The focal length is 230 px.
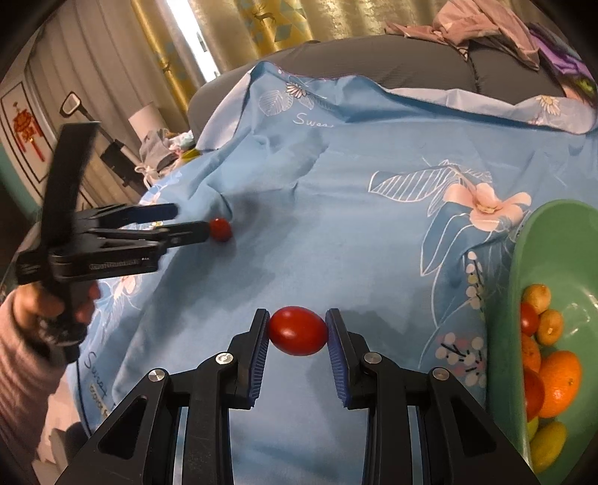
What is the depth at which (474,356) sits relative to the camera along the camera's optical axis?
90 mm

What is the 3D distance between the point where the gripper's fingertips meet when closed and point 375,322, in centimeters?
6.5

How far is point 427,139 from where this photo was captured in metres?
0.291

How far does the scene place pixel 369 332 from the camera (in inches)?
6.11

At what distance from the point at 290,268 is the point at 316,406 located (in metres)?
0.125

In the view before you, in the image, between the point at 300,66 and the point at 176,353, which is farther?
the point at 300,66

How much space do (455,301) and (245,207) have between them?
0.825 feet

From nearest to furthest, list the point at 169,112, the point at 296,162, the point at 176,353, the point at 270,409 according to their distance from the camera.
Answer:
the point at 270,409 → the point at 176,353 → the point at 296,162 → the point at 169,112

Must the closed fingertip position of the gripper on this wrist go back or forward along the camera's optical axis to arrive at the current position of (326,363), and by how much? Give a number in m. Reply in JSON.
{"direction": "forward", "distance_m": 0.021}

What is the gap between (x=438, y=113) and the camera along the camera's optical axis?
0.333 metres

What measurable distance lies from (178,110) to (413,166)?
4.080 ft

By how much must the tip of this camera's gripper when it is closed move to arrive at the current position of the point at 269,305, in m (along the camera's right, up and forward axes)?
(-0.026, -0.007, 0.069)

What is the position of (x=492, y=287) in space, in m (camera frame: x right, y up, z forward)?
(0.131, -0.021, 0.113)

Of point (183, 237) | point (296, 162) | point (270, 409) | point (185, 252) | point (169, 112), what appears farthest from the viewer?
point (169, 112)

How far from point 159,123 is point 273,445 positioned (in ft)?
4.173

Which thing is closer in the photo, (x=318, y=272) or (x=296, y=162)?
(x=318, y=272)

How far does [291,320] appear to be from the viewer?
0.106 m

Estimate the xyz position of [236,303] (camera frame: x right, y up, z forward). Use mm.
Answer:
(-59, -46, 210)

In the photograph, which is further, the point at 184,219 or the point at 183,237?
the point at 184,219

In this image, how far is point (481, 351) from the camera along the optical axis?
8.9 centimetres

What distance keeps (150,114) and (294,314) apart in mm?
1216

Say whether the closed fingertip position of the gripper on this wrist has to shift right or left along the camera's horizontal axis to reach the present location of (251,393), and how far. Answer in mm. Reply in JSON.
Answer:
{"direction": "left", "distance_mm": 17}

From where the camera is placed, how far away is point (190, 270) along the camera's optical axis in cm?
24.3

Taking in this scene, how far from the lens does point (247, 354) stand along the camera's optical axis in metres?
0.080

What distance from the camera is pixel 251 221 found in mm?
280

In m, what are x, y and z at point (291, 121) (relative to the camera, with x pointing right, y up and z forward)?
(-0.014, 0.296, 0.444)

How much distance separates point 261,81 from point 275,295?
0.493 metres
